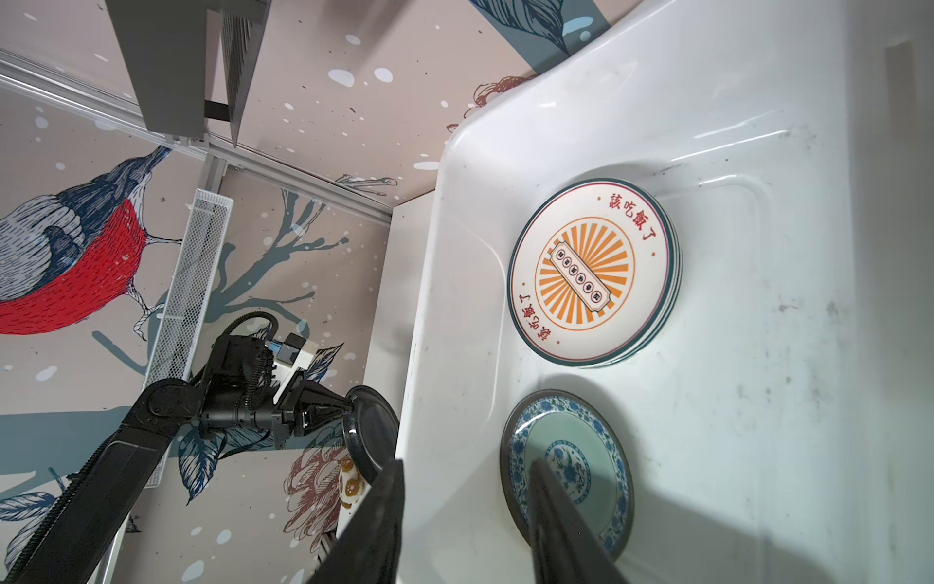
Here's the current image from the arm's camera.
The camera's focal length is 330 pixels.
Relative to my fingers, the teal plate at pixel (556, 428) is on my right.
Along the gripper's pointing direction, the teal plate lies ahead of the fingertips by 7.3 inches.
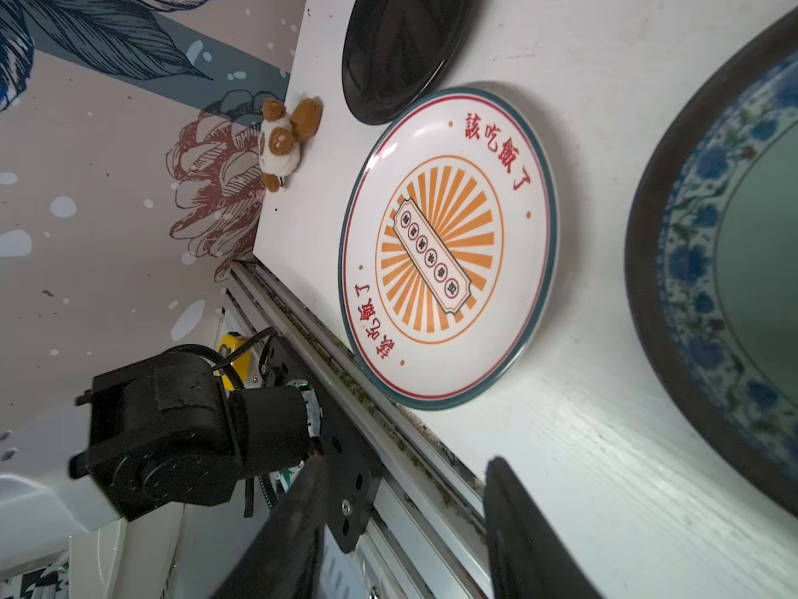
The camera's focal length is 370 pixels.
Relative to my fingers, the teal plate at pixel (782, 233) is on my right.
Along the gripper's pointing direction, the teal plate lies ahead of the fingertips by 1.9 inches.
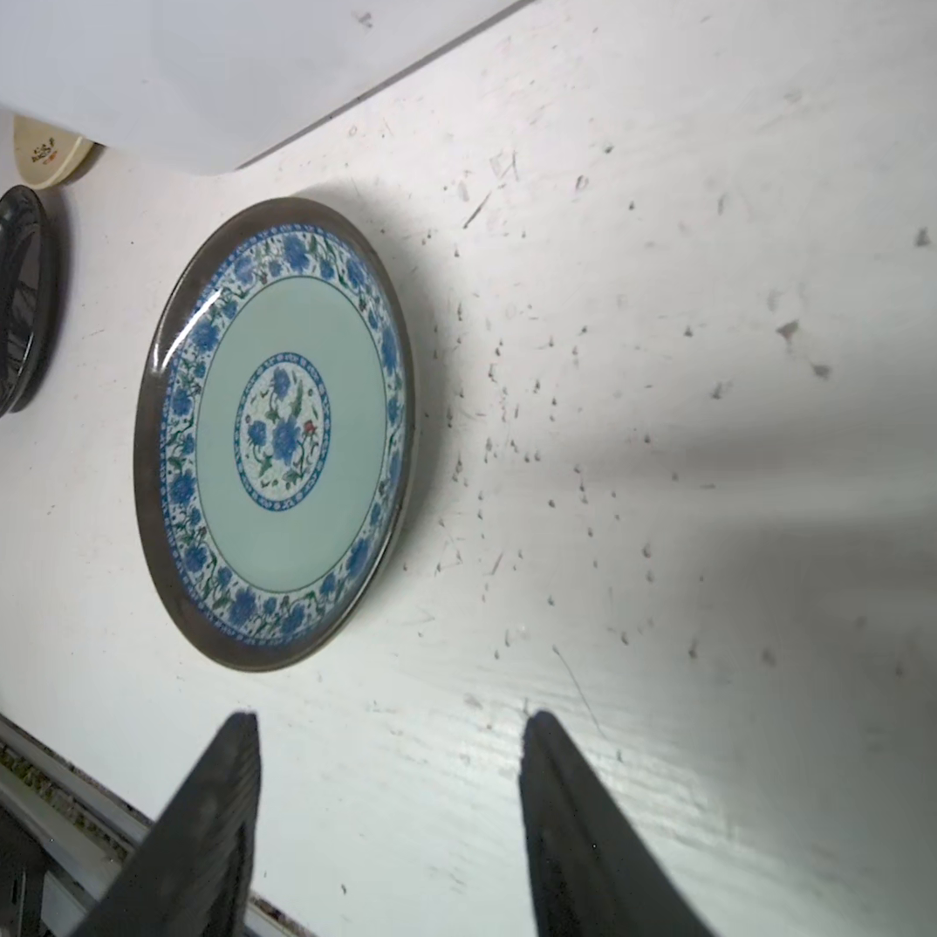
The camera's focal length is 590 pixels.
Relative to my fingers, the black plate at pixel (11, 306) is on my left.
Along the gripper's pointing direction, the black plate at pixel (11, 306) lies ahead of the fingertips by 12.6 inches.
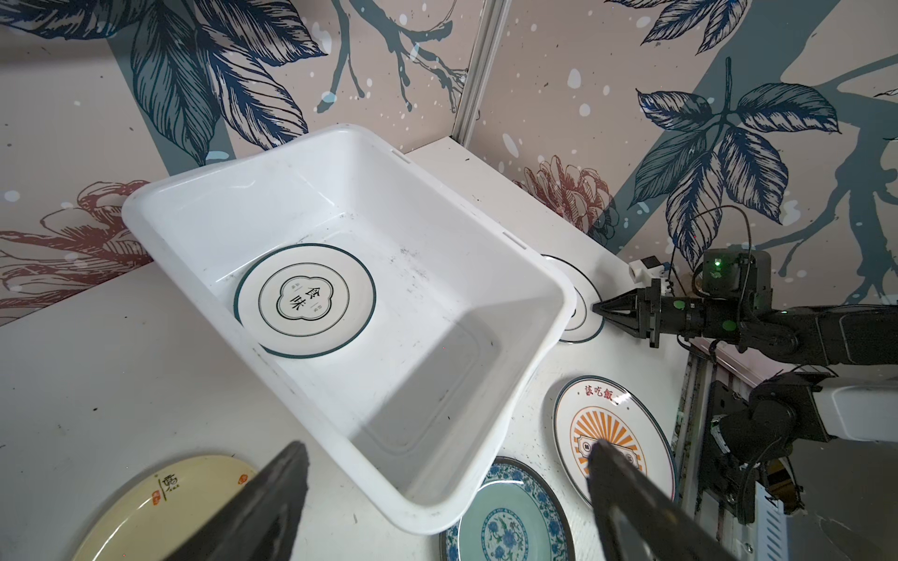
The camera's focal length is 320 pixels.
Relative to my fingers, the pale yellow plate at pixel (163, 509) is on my left.
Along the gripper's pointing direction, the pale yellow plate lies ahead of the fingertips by 4.4 inches.
